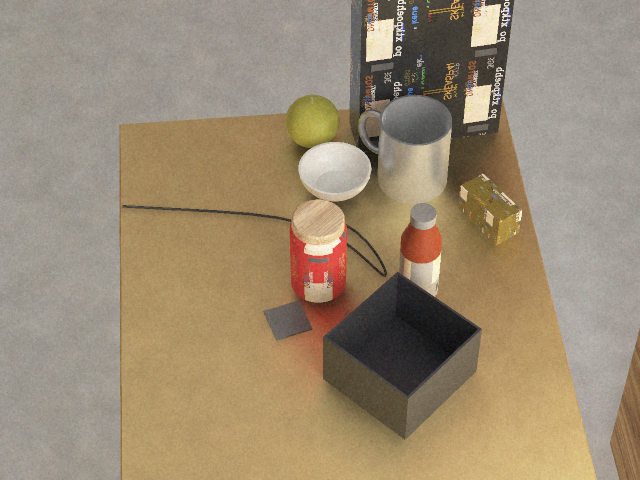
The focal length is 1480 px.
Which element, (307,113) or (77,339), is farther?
(77,339)

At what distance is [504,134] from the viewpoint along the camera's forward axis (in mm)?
2004

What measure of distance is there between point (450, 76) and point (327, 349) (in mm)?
431

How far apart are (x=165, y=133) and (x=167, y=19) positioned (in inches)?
63.29

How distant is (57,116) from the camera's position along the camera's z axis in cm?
334.4

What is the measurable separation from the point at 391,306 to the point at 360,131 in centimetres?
27.6

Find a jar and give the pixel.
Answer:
[318, 251]

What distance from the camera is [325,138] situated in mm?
1954

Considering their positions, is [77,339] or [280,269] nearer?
[280,269]

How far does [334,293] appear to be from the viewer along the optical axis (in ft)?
5.918

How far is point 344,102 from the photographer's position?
3370 millimetres

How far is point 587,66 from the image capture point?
3446 mm

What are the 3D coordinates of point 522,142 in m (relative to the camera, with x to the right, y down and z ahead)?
(0.449, -0.216, 3.285)

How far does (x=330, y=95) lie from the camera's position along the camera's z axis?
338.6 centimetres

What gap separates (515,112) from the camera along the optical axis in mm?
3347

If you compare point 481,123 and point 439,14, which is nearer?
point 439,14

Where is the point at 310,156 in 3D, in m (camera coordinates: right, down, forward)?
(-0.012, -0.109, 1.940)

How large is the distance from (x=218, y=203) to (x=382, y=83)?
0.262 m
